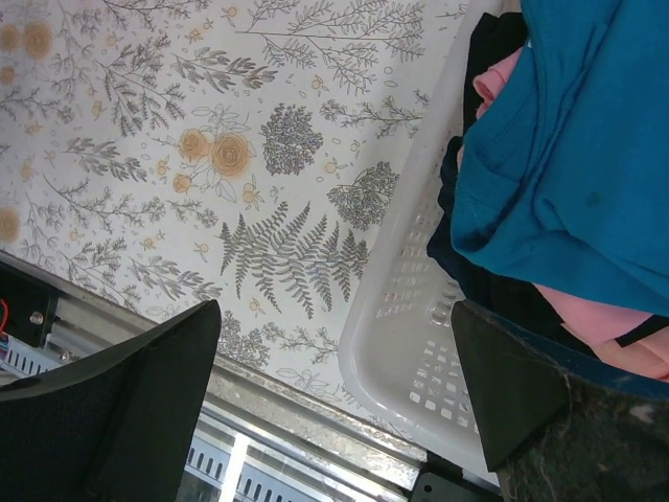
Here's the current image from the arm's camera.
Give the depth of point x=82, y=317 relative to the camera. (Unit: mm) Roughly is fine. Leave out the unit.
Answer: 436
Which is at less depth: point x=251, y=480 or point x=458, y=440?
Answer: point x=458, y=440
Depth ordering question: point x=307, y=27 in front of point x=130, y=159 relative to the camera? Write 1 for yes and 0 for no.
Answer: 1
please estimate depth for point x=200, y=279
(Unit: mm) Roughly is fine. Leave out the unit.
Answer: 393
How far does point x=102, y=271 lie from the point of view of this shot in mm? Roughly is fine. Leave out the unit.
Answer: 425
